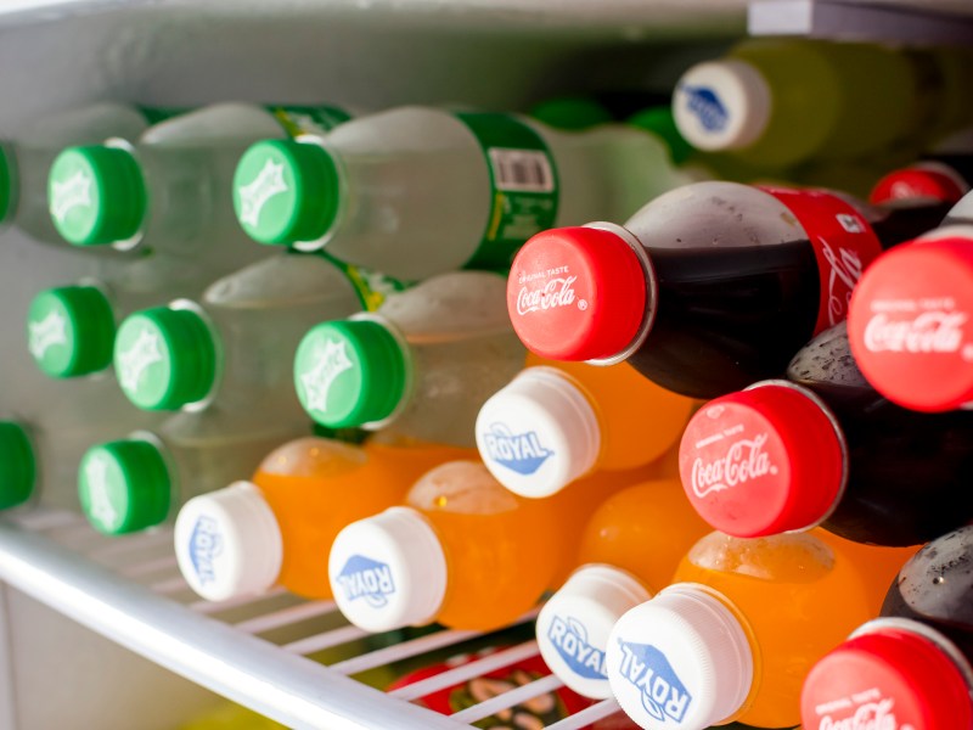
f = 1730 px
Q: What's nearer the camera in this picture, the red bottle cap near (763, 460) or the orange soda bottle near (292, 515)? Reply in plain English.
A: It's the red bottle cap.
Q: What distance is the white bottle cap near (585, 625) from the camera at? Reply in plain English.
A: Depth: 40.6 centimeters.
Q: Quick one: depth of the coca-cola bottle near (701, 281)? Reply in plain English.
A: Roughly 37.1 centimeters.
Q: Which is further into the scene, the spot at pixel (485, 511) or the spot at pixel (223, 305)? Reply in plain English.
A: The more distant is the spot at pixel (223, 305).
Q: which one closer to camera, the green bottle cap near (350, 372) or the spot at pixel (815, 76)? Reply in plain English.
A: The green bottle cap near (350, 372).
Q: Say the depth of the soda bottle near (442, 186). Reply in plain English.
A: 50.7 centimeters.
